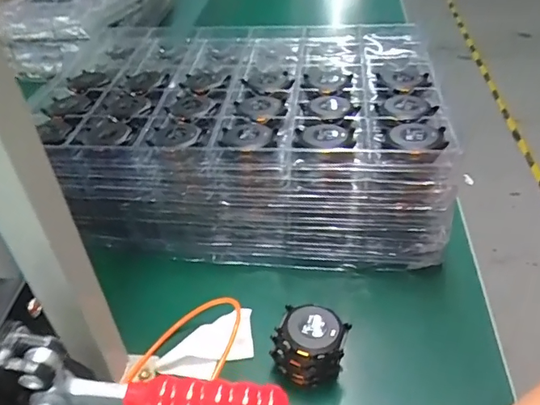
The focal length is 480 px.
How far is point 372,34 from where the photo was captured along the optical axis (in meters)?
0.624

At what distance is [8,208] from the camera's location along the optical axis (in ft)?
0.867

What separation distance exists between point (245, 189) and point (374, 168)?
11.9 cm

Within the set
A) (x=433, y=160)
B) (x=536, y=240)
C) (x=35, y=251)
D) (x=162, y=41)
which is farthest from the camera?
(x=536, y=240)

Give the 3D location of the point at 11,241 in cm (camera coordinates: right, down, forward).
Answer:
(-15.8, 2.4, 28.3)

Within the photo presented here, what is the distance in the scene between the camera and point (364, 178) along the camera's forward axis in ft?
1.406

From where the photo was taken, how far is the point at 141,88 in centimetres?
53.8

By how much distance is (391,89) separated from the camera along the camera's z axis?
1.656 feet

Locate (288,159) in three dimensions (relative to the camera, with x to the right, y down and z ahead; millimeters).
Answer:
(16, -38, 431)

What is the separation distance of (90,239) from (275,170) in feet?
0.743

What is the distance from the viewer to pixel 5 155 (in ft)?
0.790

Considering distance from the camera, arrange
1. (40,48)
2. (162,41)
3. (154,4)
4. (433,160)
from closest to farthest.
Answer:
1. (433,160)
2. (162,41)
3. (40,48)
4. (154,4)

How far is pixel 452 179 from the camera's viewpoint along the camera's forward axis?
0.422m

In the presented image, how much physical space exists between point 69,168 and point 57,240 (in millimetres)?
194

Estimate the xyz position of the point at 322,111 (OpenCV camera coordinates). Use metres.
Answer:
(0.051, -0.090, 0.479)

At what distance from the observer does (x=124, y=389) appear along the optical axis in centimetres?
17.7

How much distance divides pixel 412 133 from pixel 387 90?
90mm

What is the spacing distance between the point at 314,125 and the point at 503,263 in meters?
1.186

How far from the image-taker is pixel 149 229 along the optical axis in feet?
1.634

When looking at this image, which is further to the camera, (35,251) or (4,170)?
(35,251)

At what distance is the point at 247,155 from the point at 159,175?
0.091 m

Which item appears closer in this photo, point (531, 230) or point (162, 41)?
point (162, 41)

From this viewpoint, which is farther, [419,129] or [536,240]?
[536,240]
